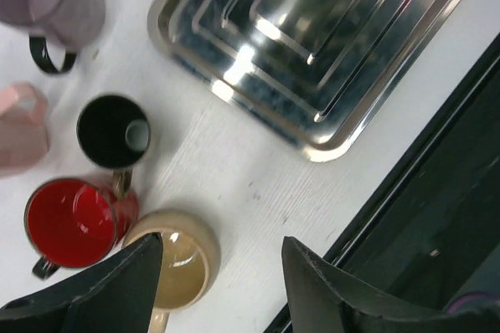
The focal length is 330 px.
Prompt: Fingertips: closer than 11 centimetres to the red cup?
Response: Nope.

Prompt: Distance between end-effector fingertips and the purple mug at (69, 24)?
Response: Approximately 27.6 centimetres.

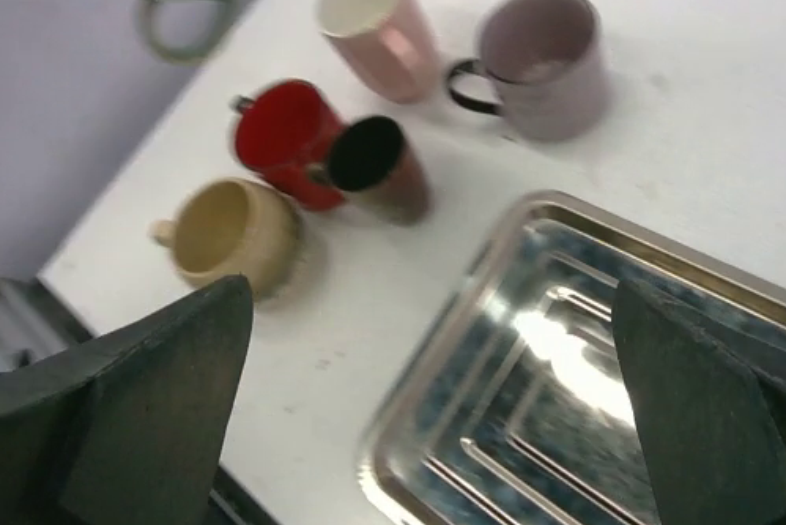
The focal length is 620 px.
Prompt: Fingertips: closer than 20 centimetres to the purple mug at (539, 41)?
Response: Nope.

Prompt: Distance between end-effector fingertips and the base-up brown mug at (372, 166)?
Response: Approximately 35.8 centimetres.

